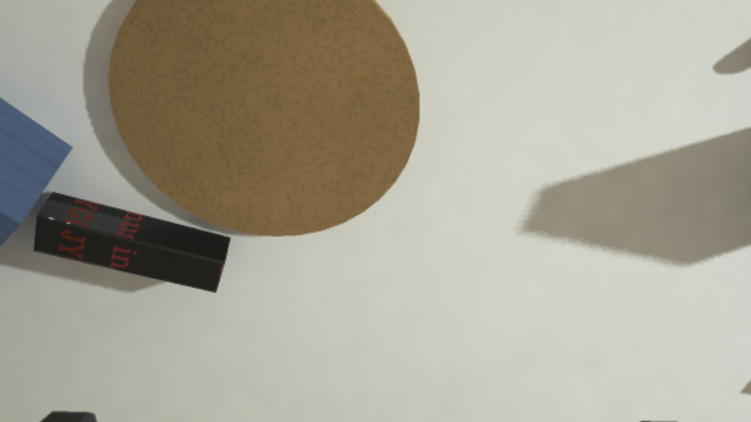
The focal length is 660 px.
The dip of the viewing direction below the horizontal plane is 57 degrees.
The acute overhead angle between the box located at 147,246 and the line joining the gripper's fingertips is 22 degrees.
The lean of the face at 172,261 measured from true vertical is 90 degrees.
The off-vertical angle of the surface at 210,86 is 90 degrees.
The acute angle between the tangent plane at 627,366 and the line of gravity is 90 degrees.
